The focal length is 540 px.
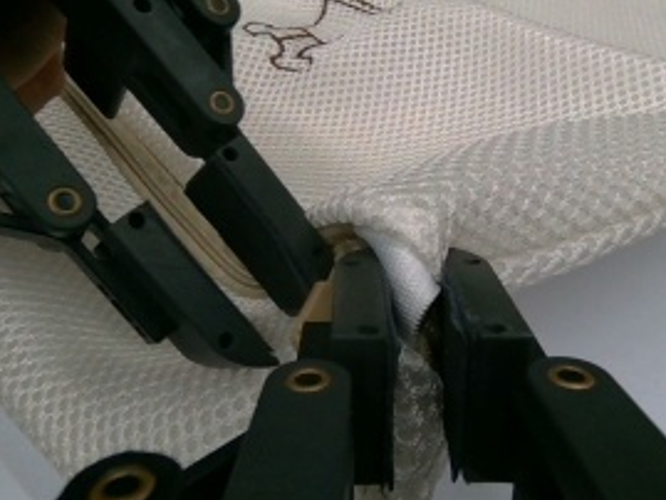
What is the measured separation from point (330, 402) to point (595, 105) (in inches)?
8.10

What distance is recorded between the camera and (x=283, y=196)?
11.8cm

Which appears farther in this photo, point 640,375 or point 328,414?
point 640,375

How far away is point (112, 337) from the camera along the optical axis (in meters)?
0.144

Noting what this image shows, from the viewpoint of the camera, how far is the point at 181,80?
113 millimetres

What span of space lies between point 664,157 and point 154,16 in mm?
147

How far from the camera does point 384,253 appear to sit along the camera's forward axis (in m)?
0.100

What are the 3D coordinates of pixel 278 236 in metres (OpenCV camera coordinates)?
(-0.012, -0.003, 0.121)

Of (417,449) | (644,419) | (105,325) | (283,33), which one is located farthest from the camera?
(283,33)

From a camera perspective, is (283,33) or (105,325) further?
(283,33)

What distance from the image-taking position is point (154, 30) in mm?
112

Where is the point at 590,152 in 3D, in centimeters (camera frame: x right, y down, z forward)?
(7.5, -2.9, 15.3)

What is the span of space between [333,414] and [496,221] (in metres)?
0.076

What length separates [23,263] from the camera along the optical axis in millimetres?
159

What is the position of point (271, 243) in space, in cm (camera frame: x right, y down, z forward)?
(-1.3, -0.1, 11.8)

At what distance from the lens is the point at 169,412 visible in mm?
114

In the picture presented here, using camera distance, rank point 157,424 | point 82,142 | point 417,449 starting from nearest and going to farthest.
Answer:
point 417,449, point 157,424, point 82,142

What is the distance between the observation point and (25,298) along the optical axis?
14.8cm

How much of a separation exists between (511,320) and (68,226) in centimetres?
7.5

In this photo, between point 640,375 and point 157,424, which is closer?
point 157,424

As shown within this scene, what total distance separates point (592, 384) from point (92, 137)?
0.650 feet

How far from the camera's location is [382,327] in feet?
0.250

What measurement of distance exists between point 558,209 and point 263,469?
10.3 cm
